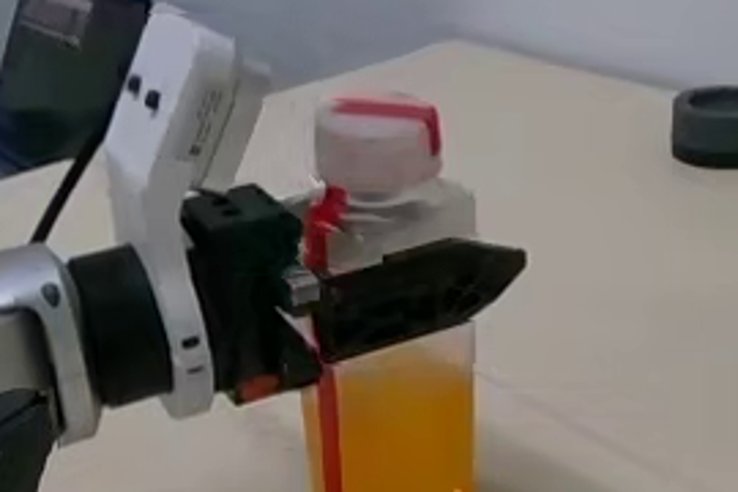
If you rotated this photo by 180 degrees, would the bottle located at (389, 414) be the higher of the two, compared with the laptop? yes
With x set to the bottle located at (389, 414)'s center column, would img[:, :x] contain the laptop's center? yes
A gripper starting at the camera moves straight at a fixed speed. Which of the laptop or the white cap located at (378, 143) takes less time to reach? the white cap
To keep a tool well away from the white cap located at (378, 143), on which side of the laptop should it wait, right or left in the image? left
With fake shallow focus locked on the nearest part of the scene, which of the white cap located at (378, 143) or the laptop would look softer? the laptop
